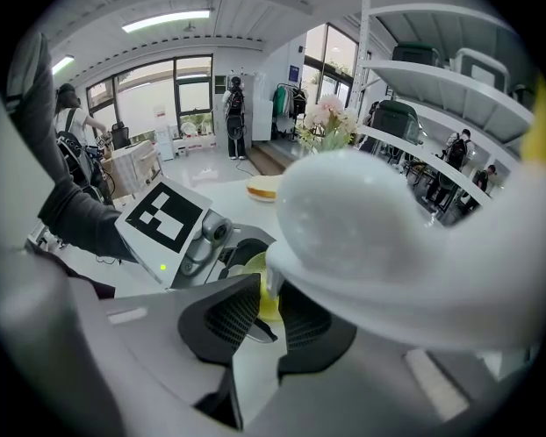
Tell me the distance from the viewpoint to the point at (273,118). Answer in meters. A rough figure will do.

2.97 m

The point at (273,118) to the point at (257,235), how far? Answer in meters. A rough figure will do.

3.85 m

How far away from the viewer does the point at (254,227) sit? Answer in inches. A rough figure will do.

8 in

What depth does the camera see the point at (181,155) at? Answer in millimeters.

2795 mm

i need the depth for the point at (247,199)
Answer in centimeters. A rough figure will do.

40 cm

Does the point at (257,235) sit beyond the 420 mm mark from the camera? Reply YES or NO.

NO

